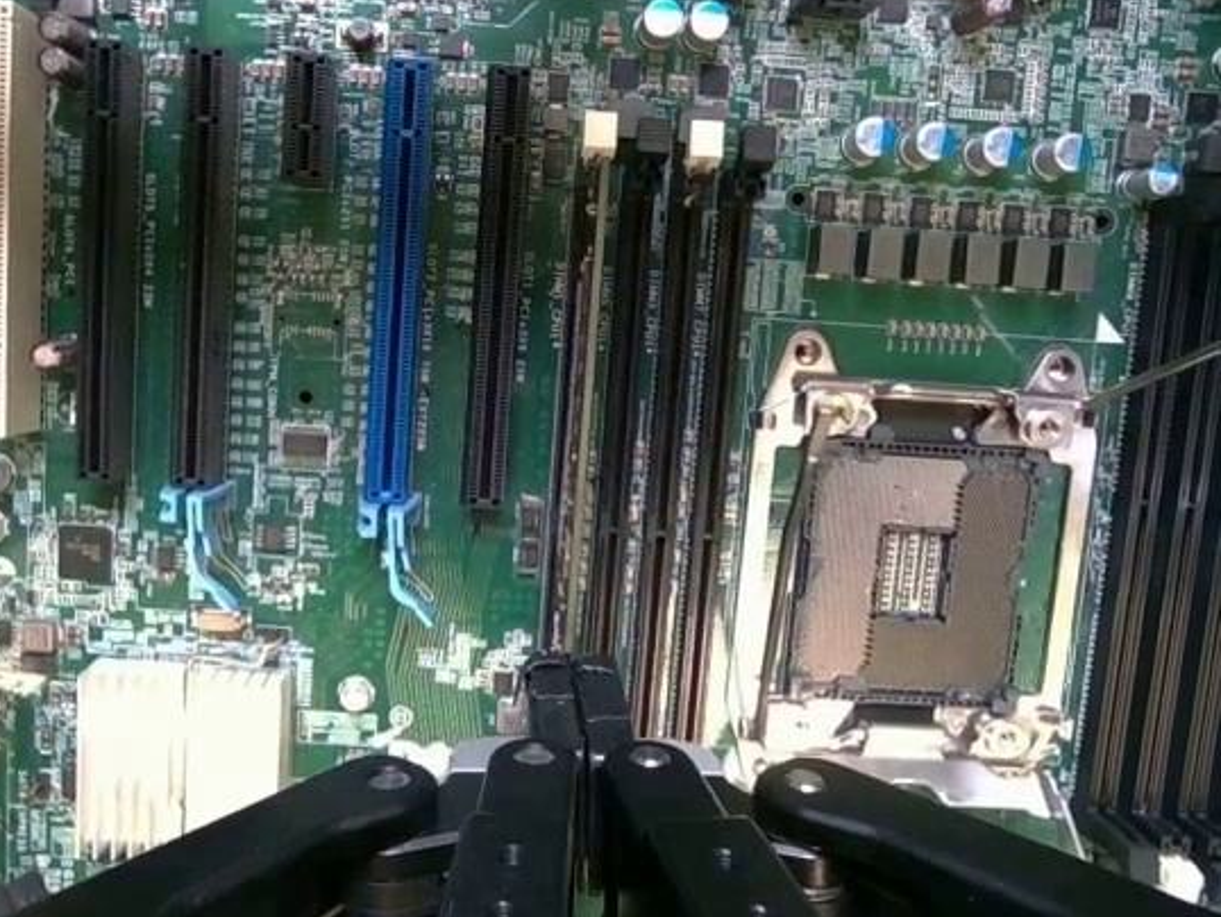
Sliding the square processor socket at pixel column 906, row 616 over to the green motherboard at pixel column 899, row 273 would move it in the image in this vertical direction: up.
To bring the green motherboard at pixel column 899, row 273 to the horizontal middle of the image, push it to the left.
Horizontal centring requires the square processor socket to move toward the left.
